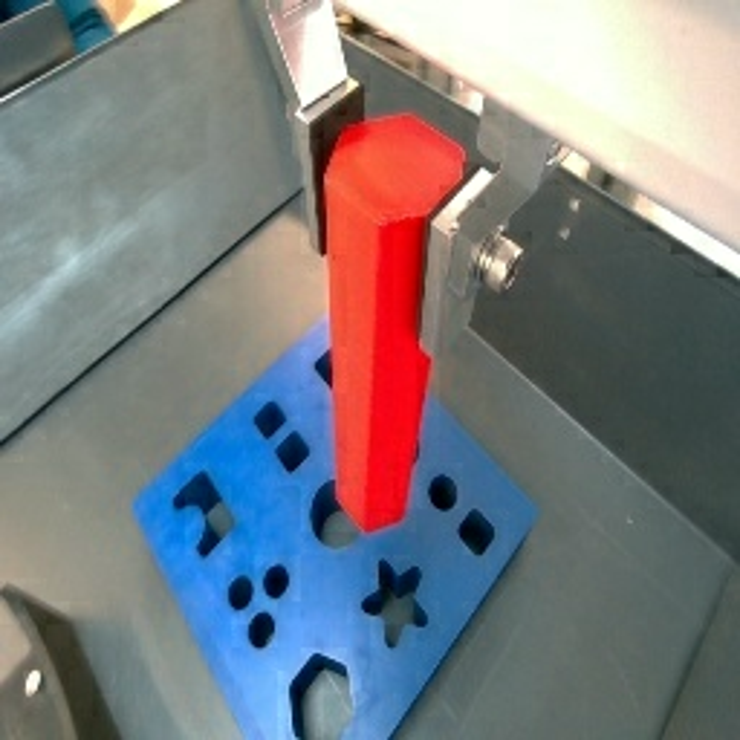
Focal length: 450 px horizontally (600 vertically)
Query: I'm checking: the spot at pixel [663, 518] further than 22in from the camera?
Result: No
Query: Of the spot at pixel [198, 637] and the spot at pixel [400, 339], which sits deeper in the scene?
Result: The spot at pixel [198, 637]
Query: If you measured from the camera, would the spot at pixel [226, 377] or the spot at pixel [504, 640] be closer?
Result: The spot at pixel [504, 640]
Query: what is distance of the spot at pixel [111, 669] to the camera
Result: 14.0in
Query: What's the straight distance from the spot at pixel [111, 669] over to the spot at pixel [663, 518]?
Result: 18.3in
Query: please estimate depth for the spot at pixel [712, 397]
Result: 12.5in
